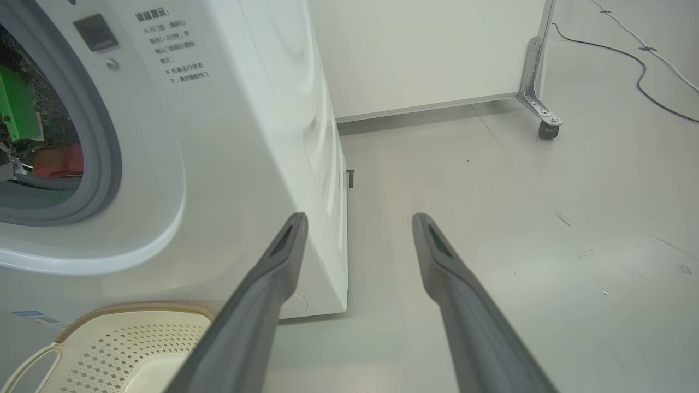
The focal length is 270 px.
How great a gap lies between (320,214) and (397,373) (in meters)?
0.25

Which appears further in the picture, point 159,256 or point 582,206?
point 582,206

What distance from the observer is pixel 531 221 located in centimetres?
51.8

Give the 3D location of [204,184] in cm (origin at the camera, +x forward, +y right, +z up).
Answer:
(23.6, -12.6, 0.9)

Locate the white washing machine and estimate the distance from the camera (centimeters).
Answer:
(229, 164), 22.3 centimeters

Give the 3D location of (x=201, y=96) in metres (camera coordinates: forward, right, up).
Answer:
(0.184, -0.101, 0.067)

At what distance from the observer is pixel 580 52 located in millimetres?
1072

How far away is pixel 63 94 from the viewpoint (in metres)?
0.19

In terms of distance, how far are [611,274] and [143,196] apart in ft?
2.16

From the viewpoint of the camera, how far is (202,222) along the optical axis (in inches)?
10.57

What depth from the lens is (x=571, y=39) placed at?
3.909 ft

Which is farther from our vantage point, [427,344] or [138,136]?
[427,344]

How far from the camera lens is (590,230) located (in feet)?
1.57

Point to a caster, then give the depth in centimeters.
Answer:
(546, 128), 68.4 centimeters

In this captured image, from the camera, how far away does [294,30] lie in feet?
1.13

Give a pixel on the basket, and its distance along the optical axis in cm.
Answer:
(109, 338), 39.3 cm

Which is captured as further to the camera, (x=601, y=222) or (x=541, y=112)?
(x=541, y=112)

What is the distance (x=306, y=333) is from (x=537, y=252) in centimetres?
42.0

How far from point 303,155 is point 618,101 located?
100.4 cm

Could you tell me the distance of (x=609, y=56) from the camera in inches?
39.49
